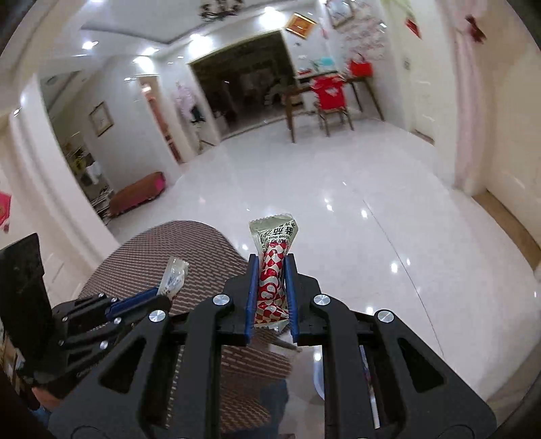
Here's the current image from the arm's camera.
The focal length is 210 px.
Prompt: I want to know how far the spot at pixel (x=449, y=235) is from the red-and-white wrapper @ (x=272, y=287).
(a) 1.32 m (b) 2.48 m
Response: (a)

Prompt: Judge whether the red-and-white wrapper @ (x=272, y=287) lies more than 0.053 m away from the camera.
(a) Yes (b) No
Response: (a)

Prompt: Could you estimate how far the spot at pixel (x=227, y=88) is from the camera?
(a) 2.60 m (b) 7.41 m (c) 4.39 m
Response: (c)

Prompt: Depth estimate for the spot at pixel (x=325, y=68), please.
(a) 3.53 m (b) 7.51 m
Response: (a)

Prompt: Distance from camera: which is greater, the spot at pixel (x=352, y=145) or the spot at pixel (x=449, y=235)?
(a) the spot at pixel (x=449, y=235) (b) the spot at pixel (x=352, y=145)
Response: (b)

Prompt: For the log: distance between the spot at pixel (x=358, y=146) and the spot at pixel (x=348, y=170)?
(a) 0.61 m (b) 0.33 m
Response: (a)

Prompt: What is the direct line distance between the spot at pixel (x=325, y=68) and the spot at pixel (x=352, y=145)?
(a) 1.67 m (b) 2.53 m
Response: (b)

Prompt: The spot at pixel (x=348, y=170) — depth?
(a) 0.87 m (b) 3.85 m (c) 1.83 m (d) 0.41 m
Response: (c)

